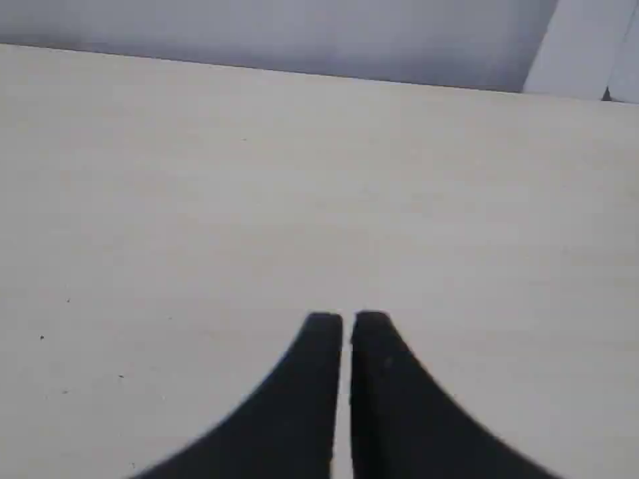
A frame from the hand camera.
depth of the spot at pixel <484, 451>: 6.9 cm
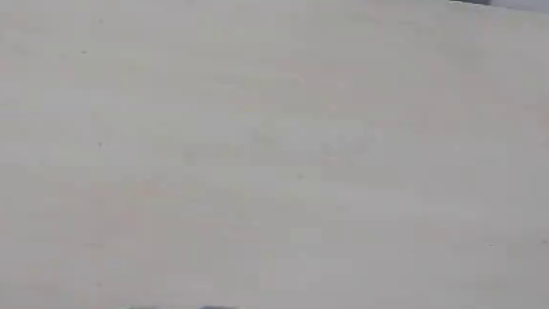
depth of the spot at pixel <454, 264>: 43.5 cm
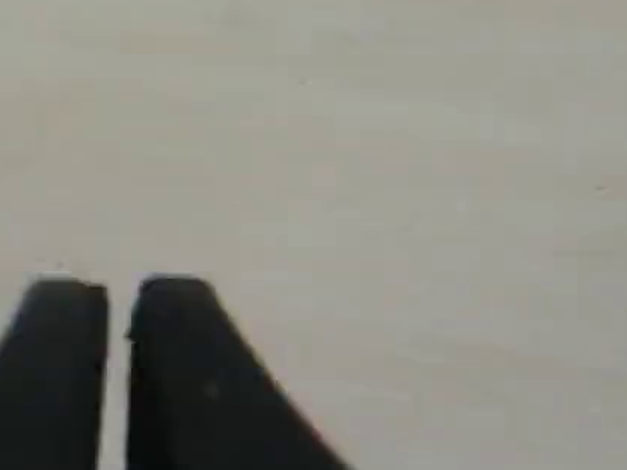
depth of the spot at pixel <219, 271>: 38.4 cm
